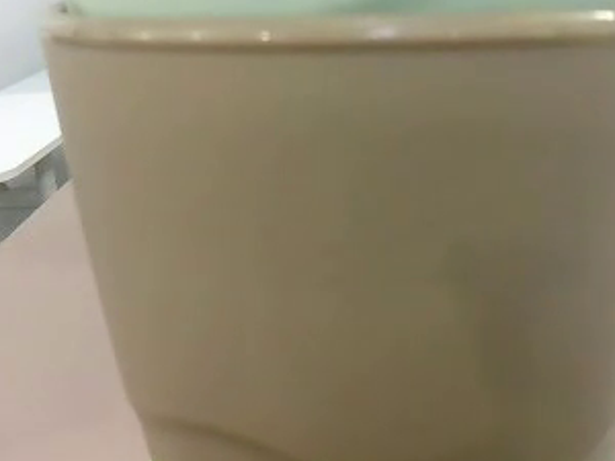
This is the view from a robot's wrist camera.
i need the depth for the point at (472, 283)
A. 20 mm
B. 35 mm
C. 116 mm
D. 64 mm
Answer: D. 64 mm
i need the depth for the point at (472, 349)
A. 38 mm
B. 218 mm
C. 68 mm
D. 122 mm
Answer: C. 68 mm
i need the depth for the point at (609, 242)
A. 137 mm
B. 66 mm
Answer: B. 66 mm
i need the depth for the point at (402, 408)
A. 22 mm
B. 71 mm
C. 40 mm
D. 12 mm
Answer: B. 71 mm
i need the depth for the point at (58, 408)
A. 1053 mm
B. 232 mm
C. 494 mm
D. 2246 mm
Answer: C. 494 mm
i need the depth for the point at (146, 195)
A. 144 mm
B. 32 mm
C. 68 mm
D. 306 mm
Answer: C. 68 mm
